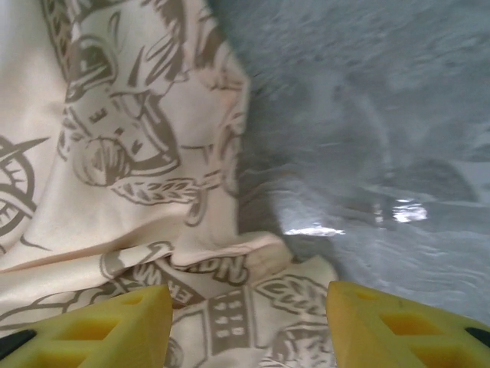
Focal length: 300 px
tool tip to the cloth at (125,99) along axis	46 mm
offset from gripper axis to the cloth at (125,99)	left 46 mm, up 53 mm
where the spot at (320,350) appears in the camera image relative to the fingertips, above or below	below
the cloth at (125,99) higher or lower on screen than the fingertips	higher
